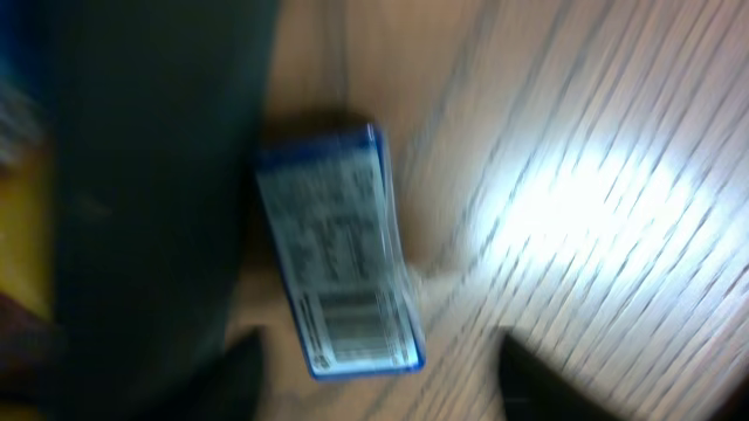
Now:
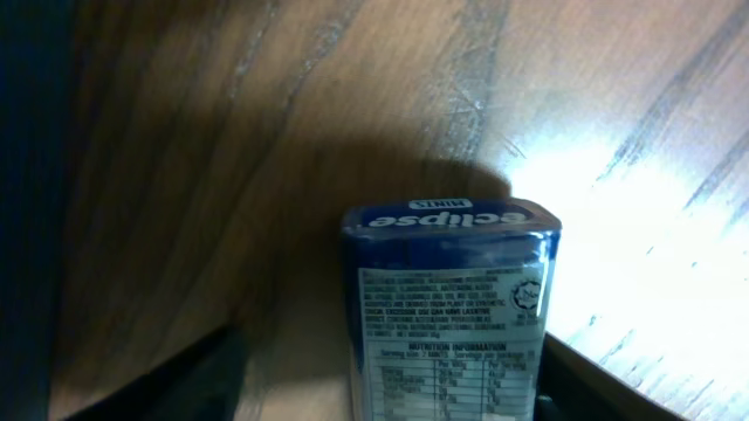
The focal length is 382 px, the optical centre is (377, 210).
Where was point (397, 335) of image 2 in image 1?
[289, 217]
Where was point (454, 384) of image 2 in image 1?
[333, 248]
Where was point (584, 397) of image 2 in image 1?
on the gripper
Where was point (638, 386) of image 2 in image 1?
[521, 269]
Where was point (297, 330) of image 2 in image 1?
[251, 247]
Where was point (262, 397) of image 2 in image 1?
[236, 304]
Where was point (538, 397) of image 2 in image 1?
on the gripper
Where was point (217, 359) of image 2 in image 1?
on the gripper
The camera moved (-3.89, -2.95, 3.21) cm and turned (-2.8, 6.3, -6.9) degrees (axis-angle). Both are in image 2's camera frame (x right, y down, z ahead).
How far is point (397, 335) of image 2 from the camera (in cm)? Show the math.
Match in image 1: (289, 217)
Lens distortion: small
With the camera's turn undone = (289, 217) rotated by (2.8, -6.3, 6.9) degrees = (244, 185)
Disparity in x = 244 - 397 = -153 px
Pixels from centre = 244 - 377 = -133 px
Depth = (focal length · move right - pixels from centre · move ahead) / disparity = (382 · (-3.89) - (-133) · 3.21) / (-153) = (-1485.98 - (-426.93)) / (-153) = -1059.05 / (-153) = 6.9 cm
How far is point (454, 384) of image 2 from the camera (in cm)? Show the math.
Match in image 1: (333, 248)
Lens distortion: small
With the camera's turn undone = (333, 248) rotated by (2.8, -6.3, 6.9) degrees = (287, 222)
Disparity in x = 287 - 454 = -167 px
Pixels from centre = 287 - 377 = -90 px
Depth = (focal length · move right - pixels from centre · move ahead) / disparity = (382 · (-3.89) - (-90) · 3.21) / (-167) = (-1485.98 - (-288.9)) / (-167) = -1197.08 / (-167) = 7.2 cm
